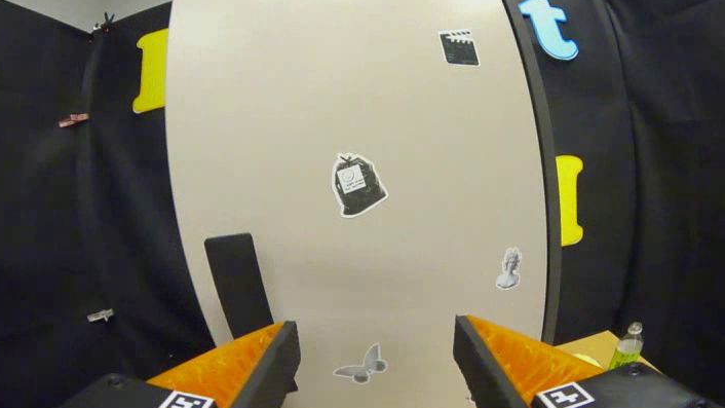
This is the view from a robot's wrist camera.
Question: Is the green label located at 627,346 less than 20 centimetres out from the lens?
Answer: No.

Question: Say the depth of point 608,100. (in centimetres)
Answer: It's about 86.0 centimetres away.

Question: How far is point 571,60 from me, looking through this camera in centimetres?
Answer: Somewhere near 85.0 centimetres.

Question: Farther one, point 611,239 or point 548,354?
Answer: Point 611,239 is farther.

Question: Can you tell how far point 394,28 is from the camera in centimetres?
Answer: Roughly 27.4 centimetres from the viewpoint.

Question: how far away is point 141,85 from the camera in this shot
(in centimetres)
Answer: Its depth is about 71.4 centimetres.

